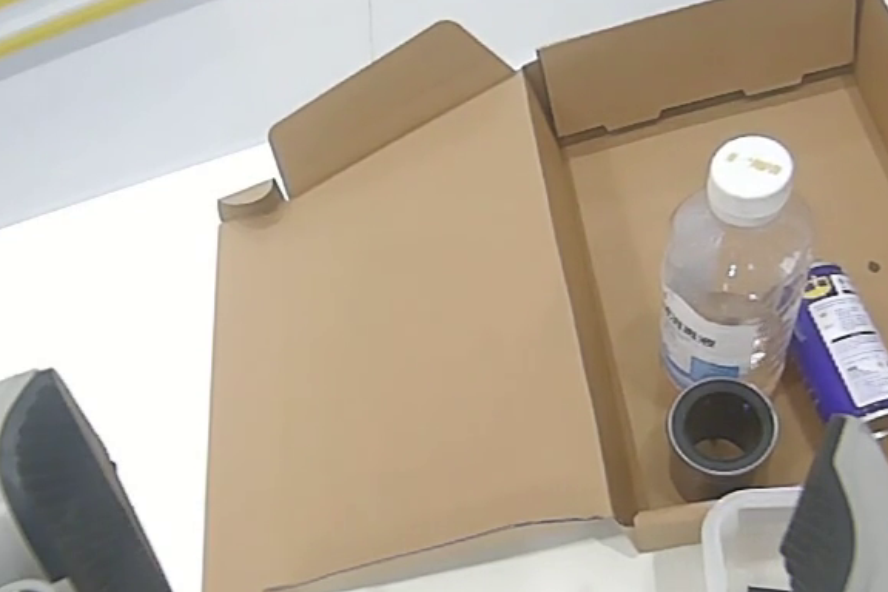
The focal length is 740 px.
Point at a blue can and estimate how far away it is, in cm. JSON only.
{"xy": [851, 344], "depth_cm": 37.5}
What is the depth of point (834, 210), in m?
0.453
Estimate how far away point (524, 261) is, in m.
0.431
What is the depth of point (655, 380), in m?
0.442
